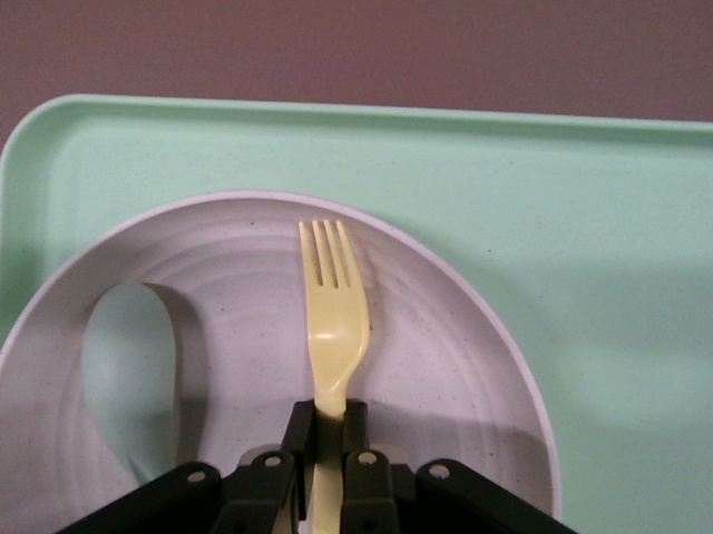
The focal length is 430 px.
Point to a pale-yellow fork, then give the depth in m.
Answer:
(331, 306), 0.147 m

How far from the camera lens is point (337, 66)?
0.546 ft

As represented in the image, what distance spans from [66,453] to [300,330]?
0.322ft

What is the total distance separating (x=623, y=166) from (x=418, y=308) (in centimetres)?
9.0

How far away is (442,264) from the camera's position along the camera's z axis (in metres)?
0.137

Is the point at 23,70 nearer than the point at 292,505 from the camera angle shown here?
No

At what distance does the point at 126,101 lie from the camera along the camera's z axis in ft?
0.520

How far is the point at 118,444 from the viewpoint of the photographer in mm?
153

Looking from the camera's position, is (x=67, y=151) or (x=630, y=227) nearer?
(x=630, y=227)

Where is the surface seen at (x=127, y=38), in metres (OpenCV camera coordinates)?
(-0.095, -0.095, 0.176)

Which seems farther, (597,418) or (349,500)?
(597,418)

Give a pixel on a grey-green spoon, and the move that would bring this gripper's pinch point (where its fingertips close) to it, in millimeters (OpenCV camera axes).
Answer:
(128,368), offset (-69, -25, -15)

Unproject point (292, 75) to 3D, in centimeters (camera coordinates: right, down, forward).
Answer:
(-2.6, -7.6, 16.8)

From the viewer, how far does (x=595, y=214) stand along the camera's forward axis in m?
0.154

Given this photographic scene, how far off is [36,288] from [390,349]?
0.143 meters

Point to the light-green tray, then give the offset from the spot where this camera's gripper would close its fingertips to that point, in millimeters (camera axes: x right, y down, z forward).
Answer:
[579,200], offset (90, -84, -9)

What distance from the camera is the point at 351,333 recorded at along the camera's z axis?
0.145 metres

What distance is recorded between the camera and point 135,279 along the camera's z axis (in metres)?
0.156

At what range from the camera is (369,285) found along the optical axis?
0.154 m

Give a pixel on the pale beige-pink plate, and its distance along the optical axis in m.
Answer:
(446, 335), 0.152 m

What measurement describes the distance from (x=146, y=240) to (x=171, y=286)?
0.020m
